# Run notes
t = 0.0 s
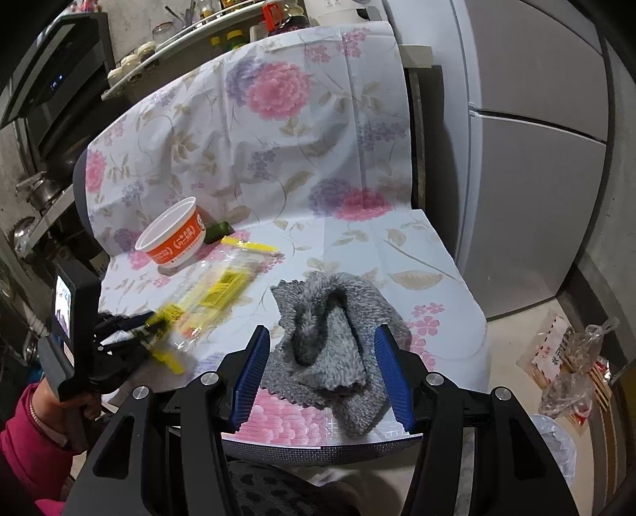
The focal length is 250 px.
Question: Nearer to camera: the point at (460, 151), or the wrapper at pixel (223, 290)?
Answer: the wrapper at pixel (223, 290)

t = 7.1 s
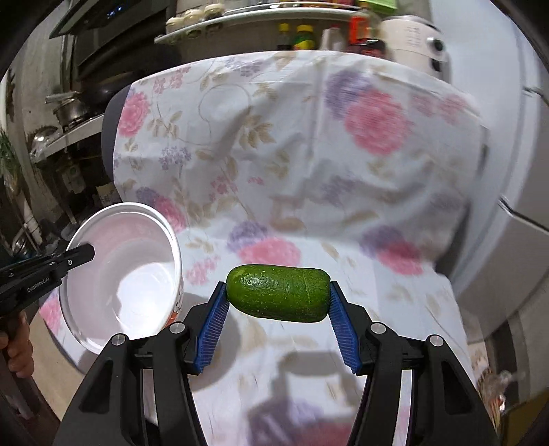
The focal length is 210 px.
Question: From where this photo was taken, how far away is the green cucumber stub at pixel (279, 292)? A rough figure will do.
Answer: approximately 11 cm

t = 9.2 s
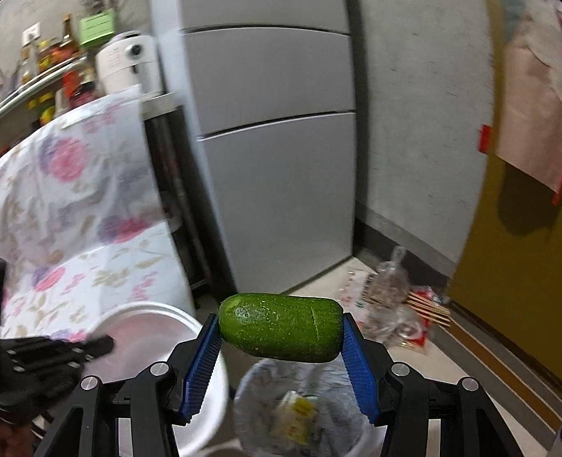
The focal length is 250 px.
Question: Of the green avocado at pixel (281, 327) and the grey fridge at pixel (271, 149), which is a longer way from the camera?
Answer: the grey fridge

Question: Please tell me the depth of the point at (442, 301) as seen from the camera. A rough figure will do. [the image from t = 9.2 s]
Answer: approximately 75 cm

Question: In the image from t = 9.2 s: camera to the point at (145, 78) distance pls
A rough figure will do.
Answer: approximately 62 cm

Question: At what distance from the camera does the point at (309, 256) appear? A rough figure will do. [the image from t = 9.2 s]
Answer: approximately 91 cm

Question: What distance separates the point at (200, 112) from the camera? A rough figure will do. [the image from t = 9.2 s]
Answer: approximately 51 cm

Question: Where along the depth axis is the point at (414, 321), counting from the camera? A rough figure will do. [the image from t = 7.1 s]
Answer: approximately 24 cm

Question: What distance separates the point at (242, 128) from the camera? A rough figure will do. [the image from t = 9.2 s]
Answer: approximately 59 cm

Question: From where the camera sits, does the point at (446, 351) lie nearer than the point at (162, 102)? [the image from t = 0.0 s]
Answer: yep

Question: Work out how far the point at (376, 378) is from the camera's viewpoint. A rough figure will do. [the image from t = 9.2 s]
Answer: approximately 7 cm

